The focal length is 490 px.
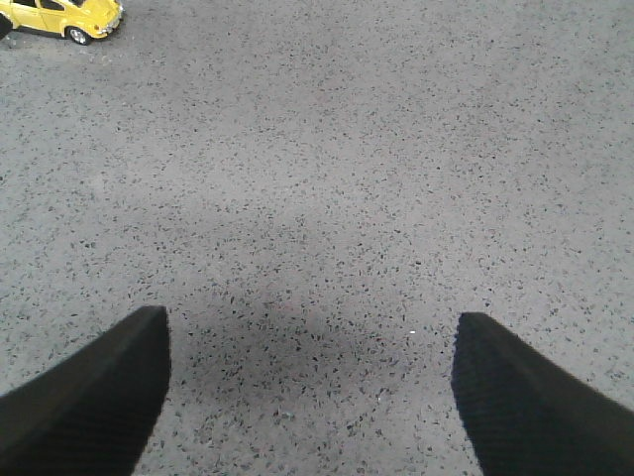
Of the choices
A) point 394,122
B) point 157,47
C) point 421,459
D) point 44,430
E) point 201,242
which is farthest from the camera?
point 157,47

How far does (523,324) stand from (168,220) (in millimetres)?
219

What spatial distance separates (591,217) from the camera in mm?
315

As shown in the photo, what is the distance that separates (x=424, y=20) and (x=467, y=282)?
236 millimetres

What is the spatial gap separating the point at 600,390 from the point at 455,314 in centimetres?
8.2

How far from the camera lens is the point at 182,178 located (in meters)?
0.32

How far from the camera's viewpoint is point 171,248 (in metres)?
0.30

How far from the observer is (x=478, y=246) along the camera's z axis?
30.2 centimetres

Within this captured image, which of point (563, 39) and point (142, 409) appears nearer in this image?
point (142, 409)

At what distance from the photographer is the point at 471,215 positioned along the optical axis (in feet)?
1.03

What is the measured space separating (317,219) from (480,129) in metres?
0.14

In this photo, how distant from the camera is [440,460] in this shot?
24.3 cm

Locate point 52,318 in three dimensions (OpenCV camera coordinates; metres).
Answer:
(-0.145, 0.051, 0.273)

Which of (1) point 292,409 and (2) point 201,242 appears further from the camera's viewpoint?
(2) point 201,242

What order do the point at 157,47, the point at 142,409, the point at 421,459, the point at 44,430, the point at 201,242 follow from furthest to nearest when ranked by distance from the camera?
the point at 157,47, the point at 201,242, the point at 421,459, the point at 142,409, the point at 44,430

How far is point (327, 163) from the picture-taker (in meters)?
0.33

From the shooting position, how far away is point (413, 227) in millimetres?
308

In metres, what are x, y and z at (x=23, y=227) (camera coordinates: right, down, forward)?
(-0.178, 0.001, 0.302)

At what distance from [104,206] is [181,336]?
0.10 metres

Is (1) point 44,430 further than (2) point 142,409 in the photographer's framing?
No

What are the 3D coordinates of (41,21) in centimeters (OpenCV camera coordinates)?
(-20.6, -15.5, 37.2)

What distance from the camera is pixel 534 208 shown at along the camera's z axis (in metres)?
0.32

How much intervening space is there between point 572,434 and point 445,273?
0.741 feet
